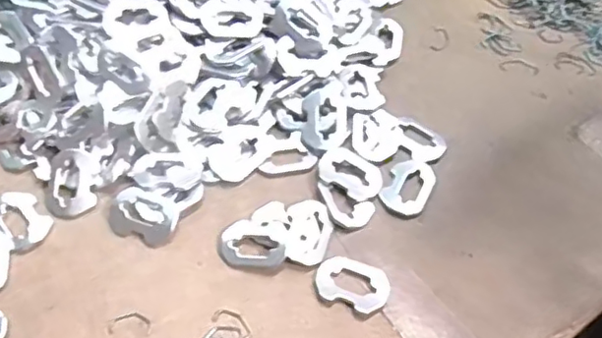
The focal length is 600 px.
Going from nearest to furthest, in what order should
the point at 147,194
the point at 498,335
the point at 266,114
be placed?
1. the point at 498,335
2. the point at 147,194
3. the point at 266,114

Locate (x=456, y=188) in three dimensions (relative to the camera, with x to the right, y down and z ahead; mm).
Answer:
(144, 18, 558)

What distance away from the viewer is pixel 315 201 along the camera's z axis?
21.21 inches

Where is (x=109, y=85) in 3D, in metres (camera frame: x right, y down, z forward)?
(-0.179, -0.078, 0.566)

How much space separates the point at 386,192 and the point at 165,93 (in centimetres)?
22.1

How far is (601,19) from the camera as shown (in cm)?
68.9

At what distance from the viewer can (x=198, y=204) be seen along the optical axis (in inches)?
21.36

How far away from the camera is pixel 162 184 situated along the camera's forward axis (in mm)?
540

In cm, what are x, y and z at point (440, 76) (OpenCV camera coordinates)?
(14.8, -9.9, 64.3)

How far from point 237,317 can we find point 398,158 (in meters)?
0.22

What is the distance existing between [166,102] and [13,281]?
7.90 inches

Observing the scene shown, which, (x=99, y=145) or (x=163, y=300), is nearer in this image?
(x=163, y=300)

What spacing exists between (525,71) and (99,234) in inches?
18.22

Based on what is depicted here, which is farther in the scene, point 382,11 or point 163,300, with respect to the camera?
point 382,11

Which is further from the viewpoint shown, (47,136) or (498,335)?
(47,136)

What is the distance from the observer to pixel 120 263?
511 mm

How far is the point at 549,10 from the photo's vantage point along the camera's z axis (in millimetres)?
689

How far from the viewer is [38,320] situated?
0.48 meters

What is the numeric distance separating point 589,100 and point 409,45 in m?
0.20

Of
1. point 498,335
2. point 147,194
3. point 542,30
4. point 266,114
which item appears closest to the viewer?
point 498,335

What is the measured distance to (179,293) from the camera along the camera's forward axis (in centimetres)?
49.7

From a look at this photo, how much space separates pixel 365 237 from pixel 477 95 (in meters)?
0.21

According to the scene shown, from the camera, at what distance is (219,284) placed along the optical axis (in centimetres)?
50.2
